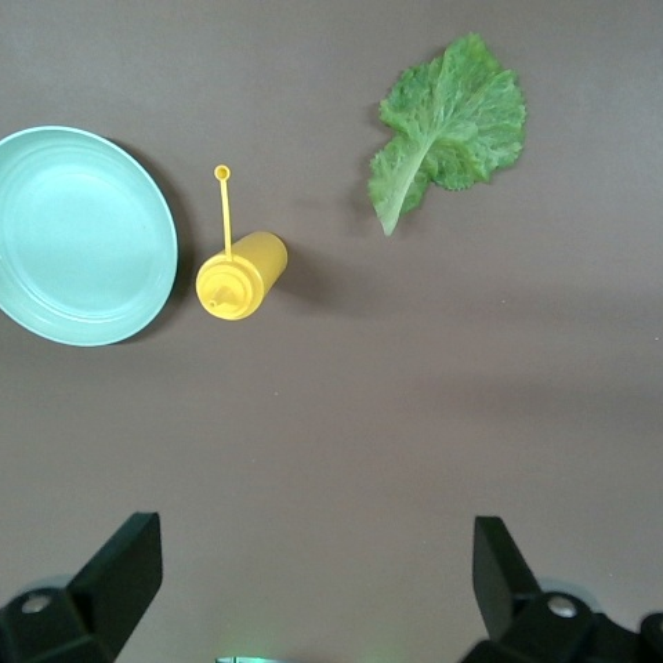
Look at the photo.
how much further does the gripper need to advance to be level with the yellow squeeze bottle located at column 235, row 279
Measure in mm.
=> 208
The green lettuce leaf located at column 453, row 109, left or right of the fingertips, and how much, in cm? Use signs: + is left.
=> -9.5
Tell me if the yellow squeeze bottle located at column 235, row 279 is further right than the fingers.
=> no
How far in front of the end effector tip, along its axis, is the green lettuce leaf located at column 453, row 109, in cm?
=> 30.9
